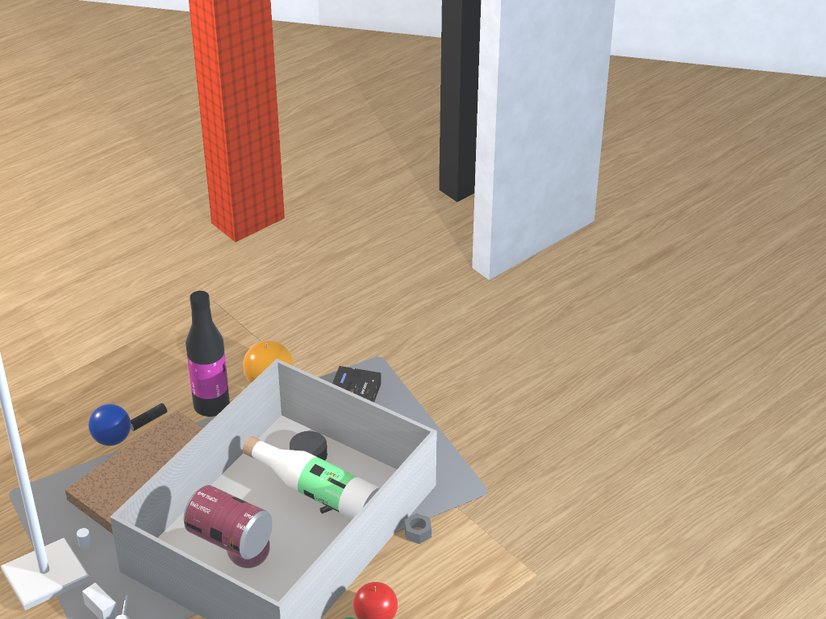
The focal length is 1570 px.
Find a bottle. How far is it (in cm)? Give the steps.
Location: (206, 359)
Edge pixels: (187, 355), (223, 351)
Size in pixels = sqrt((223 - 187)**2 + (355 - 351)**2) = 36 px
True size ~ 5.7 cm
Distance = focal length * true size / size in pixels = 1570 * 5.7 / 36 = 248.6 cm
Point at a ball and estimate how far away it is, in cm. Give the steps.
Location: (109, 425)
Edge pixels: (89, 424), (131, 424)
Size in pixels = 131 - 89 = 42 px
True size ~ 6.5 cm
Distance = focal length * true size / size in pixels = 1570 * 6.5 / 42 = 243.0 cm
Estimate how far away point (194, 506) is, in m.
2.246
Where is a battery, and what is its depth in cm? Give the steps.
Location: (148, 417)
Edge pixels: (131, 426), (164, 407)
Size in pixels = sqrt((164 - 131)**2 + (426 - 407)**2) = 38 px
True size ~ 6.3 cm
Distance = focal length * true size / size in pixels = 1570 * 6.3 / 38 = 260.3 cm
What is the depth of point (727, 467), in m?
3.325
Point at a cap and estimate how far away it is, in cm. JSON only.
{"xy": [84, 538], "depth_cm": 233.8}
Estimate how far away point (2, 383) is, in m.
2.050
